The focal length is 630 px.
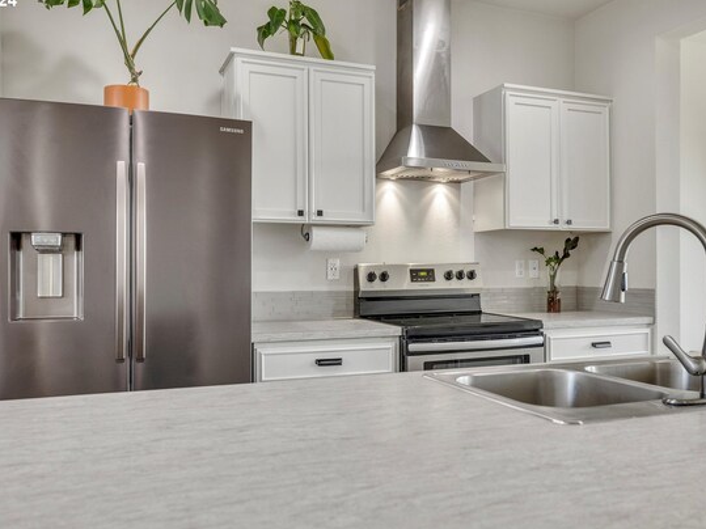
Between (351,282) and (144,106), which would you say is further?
(351,282)

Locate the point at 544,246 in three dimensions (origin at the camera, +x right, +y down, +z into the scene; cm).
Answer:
(129, -12, 424)

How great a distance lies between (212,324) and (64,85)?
1.53 m

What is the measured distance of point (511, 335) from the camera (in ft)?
10.7

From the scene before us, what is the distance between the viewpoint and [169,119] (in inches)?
105

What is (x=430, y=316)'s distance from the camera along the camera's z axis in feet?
12.3

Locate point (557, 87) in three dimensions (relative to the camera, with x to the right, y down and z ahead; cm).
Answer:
(141, -122, 433)

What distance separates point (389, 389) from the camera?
4.67 ft

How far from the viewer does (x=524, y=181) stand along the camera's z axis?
3.78 metres

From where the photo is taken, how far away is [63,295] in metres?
2.55

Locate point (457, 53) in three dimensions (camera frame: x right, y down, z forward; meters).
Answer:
(0.67, -1.36, 4.05)

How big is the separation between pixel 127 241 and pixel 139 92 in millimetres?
751

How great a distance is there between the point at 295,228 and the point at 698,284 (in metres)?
2.55

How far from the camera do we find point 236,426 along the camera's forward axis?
43.3 inches

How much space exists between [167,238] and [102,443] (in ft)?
5.74

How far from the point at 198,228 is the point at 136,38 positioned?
1.32 meters

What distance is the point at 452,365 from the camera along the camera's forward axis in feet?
10.3

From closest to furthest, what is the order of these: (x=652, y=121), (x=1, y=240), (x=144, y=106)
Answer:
(x=1, y=240) < (x=144, y=106) < (x=652, y=121)

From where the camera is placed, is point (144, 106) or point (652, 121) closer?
point (144, 106)

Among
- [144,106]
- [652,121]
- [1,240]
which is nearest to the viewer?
[1,240]

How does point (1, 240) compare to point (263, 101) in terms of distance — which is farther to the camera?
point (263, 101)

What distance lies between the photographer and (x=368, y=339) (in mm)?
3079

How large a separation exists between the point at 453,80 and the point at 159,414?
3.35 m
